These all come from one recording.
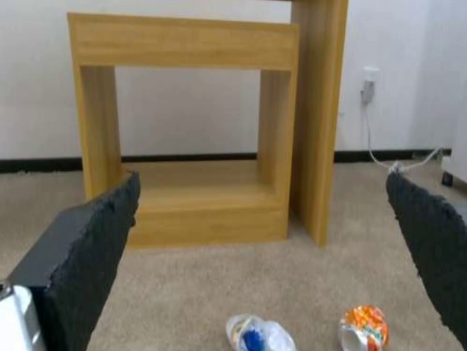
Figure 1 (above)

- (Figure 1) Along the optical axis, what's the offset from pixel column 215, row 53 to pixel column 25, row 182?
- about 47.8 centimeters
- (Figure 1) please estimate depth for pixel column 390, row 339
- about 60.3 centimeters
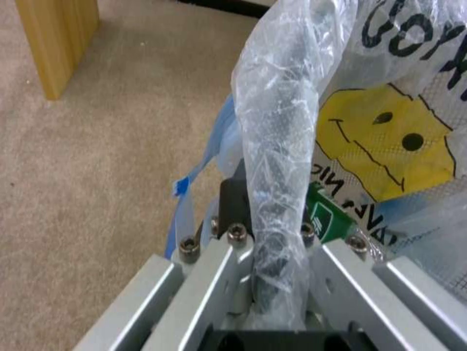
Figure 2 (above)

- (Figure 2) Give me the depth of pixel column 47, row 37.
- about 53.2 centimeters
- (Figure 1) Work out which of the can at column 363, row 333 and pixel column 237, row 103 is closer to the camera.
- the can at column 363, row 333
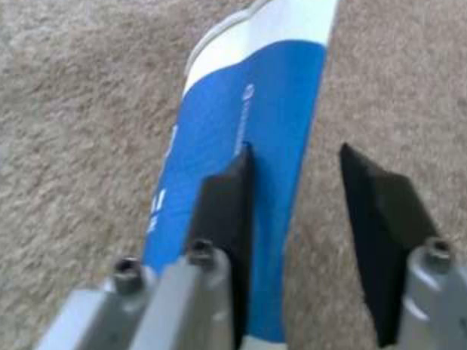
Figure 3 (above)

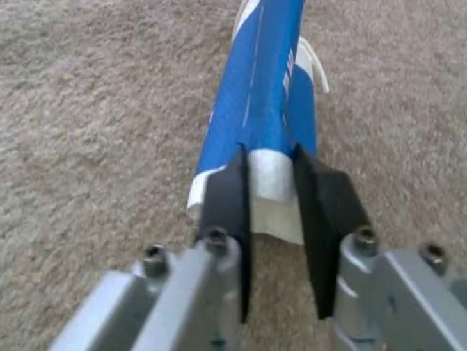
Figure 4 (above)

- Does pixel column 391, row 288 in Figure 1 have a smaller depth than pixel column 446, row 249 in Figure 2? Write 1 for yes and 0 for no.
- 0
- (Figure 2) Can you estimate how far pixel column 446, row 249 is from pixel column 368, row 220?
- about 6.1 centimeters
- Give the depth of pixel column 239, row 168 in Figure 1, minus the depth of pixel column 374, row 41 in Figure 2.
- 100.5 centimeters
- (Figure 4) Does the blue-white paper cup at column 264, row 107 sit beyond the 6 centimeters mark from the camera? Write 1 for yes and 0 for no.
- 1
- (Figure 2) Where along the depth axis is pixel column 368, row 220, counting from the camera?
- about 23.7 centimeters
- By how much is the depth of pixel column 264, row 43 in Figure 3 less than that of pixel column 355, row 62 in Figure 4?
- 8.7 centimeters
